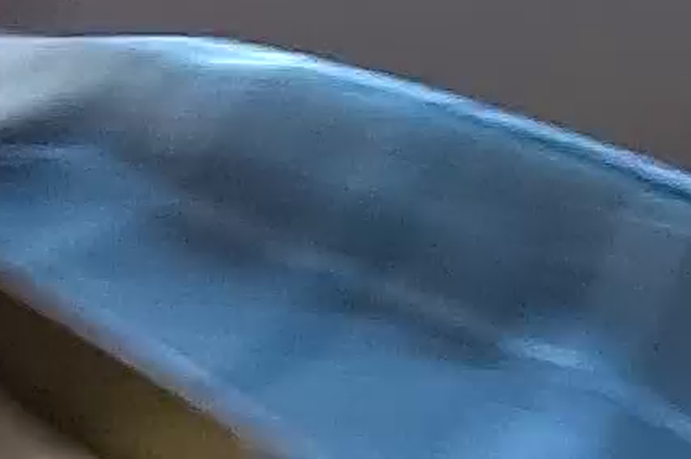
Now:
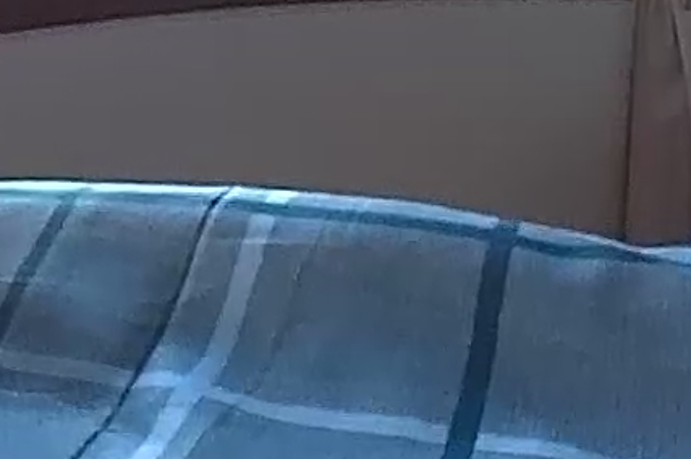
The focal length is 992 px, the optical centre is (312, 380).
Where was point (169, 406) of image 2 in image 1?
[568, 390]
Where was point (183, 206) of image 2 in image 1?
[562, 157]
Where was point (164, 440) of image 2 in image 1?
[579, 434]
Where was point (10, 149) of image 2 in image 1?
out of view
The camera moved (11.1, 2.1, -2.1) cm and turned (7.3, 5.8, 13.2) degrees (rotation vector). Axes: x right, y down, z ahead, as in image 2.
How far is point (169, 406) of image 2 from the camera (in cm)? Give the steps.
Match in image 1: (568, 390)
Lens distortion: small
Without the rotation = (568, 390) rotated by (-7.3, -5.8, -13.2) degrees = (475, 468)
Shift in x = 475 − 169 = 306 px
Pixels from centre = 475 − 312 = 163 px
Depth = (focal length × move right − pixels from centre × move ahead) ÷ shift = (992 × 11.1 − 163 × (-2.1)) ÷ 306 = (11011.2 − (-342.3)) ÷ 306 = 11353.5 ÷ 306 = 37.1 cm
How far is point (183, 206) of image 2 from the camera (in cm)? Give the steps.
Match in image 1: (562, 157)
Lens distortion: too large to triangulate
Depth ≈ 45.2 cm
